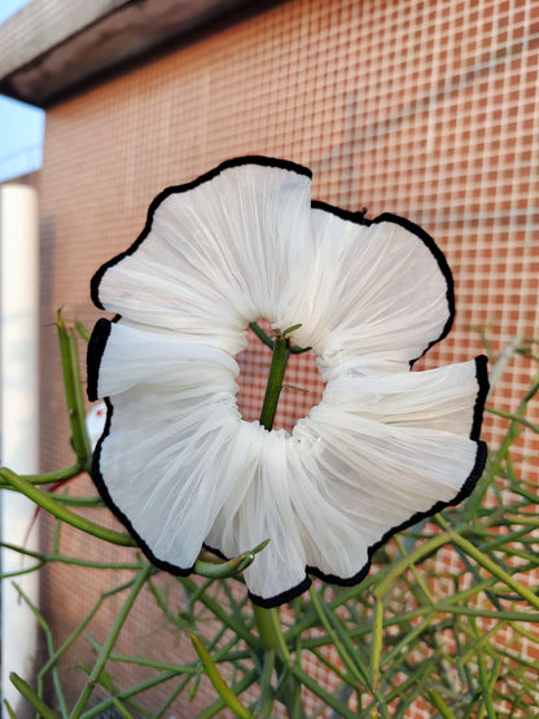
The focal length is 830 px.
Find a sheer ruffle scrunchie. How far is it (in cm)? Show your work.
Pixel: (193, 378)
Edge pixels: (209, 172), (345, 581)
Size in the image = √((345 - 209)² + (581 - 172)²) = 431 px
Actual size ≈ 14.8 cm
Depth = focal length · actual size / size in the image = 830 · 14.8 / 431 = 28.5 cm
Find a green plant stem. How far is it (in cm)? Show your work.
Pixel: (74, 393)
Edge pixels: (60, 310), (87, 470)
Size in the image = √((87 - 60)² + (470 - 310)²) = 162 px
Actual size ≈ 6.2 cm
Depth = focal length · actual size / size in the image = 830 · 6.2 / 162 = 31.8 cm
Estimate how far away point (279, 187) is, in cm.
29.5
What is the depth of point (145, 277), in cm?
29.9
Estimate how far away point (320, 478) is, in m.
0.284
